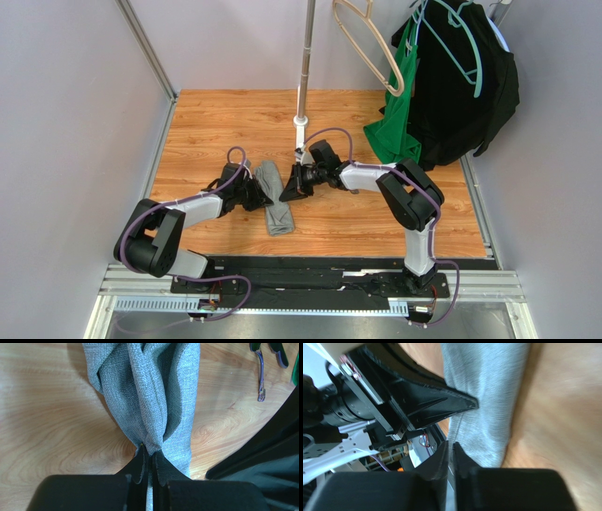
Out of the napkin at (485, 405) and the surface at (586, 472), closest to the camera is the surface at (586, 472).
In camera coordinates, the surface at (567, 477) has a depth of 11.8 cm.
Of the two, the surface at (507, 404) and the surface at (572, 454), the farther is the surface at (507, 404).
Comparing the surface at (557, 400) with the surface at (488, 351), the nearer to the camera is the surface at (557, 400).
